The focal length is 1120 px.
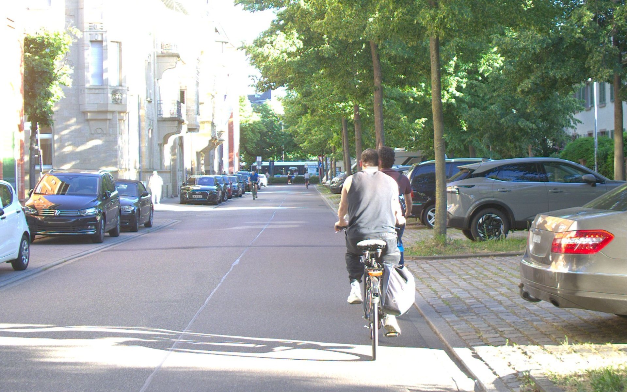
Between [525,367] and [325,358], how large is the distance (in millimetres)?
1626

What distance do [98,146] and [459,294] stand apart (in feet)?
127

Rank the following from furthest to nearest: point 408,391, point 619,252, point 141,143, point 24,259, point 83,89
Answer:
point 141,143 → point 83,89 → point 24,259 → point 619,252 → point 408,391

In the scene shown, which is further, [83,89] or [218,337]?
[83,89]

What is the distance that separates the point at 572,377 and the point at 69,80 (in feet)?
116

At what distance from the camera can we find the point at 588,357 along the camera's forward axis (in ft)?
28.4

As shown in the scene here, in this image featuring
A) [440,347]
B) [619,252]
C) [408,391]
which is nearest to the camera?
[408,391]

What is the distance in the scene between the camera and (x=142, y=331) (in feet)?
35.2

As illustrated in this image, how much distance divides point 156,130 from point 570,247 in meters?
48.8

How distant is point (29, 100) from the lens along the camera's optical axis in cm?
3265

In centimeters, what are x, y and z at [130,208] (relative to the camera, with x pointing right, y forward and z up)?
(-458, 2825, -42)

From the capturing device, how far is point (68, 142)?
5000 cm

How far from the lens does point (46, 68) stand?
38029mm

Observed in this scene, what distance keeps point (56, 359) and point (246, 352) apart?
5.27ft

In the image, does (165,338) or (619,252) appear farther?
(165,338)

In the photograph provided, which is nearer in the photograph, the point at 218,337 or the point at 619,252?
the point at 619,252

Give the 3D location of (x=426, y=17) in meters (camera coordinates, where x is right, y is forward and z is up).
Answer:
(1.77, 17.22, 2.67)

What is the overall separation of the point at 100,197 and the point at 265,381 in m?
17.7

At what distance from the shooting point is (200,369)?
8642 millimetres

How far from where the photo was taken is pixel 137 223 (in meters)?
30.1

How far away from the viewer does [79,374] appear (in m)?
8.49

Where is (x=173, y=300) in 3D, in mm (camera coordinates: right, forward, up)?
(-1630, 13201, -1271)

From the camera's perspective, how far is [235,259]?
18.5m
